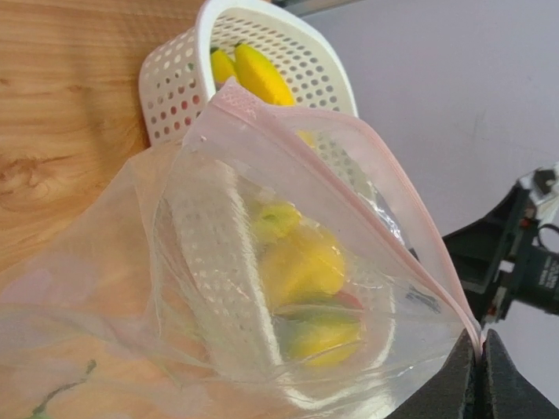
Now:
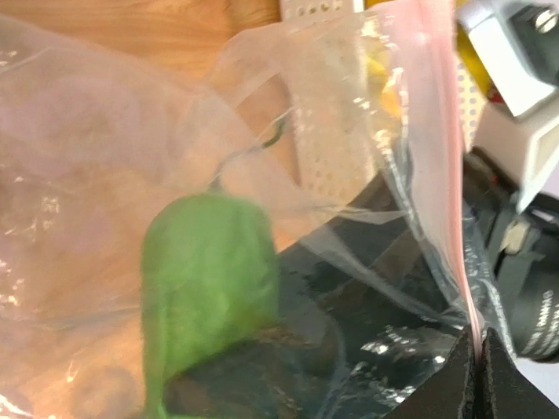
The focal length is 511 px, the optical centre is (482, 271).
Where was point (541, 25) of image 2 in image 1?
moved
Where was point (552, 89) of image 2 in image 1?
moved
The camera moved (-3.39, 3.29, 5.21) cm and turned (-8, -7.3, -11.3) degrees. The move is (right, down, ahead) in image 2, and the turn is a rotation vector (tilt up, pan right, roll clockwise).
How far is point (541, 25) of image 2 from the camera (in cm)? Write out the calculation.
In image 1: it moved, so can't triangulate
Estimated depth ≈ 15.0 cm
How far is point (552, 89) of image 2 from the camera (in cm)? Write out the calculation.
In image 1: it moved, so can't triangulate
Estimated depth ≈ 16.2 cm
